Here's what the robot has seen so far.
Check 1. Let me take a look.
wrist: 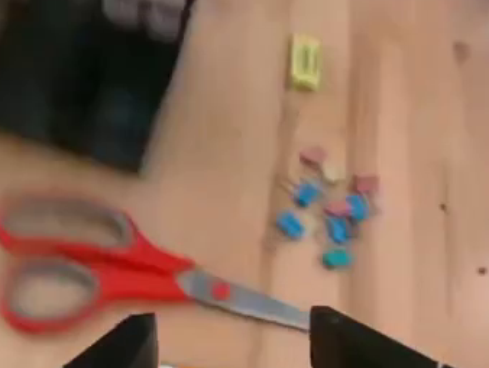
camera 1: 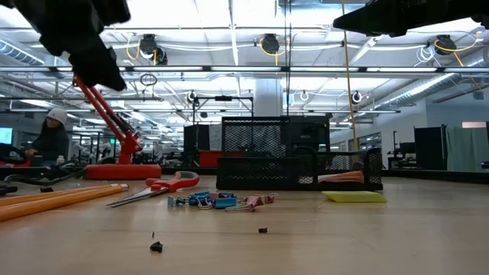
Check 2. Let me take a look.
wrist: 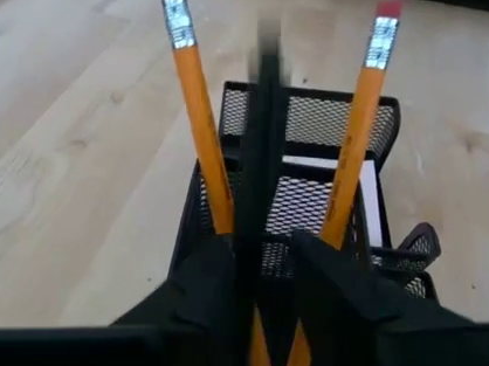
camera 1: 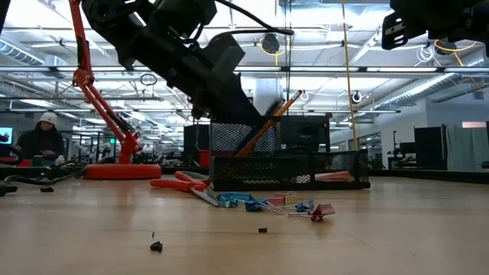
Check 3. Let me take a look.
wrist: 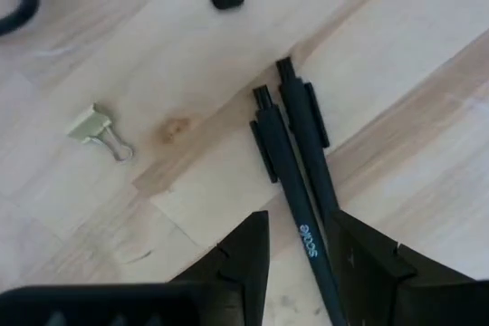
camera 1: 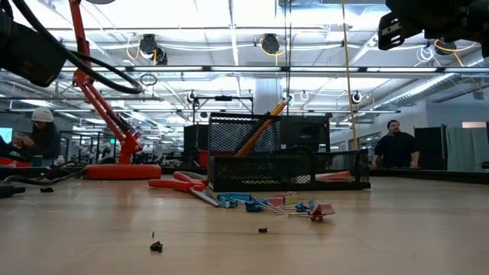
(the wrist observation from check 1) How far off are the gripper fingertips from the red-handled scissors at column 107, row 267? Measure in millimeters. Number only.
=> 135
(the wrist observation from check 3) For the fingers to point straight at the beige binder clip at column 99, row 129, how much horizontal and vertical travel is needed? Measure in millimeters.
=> 82 to the left / 28 up
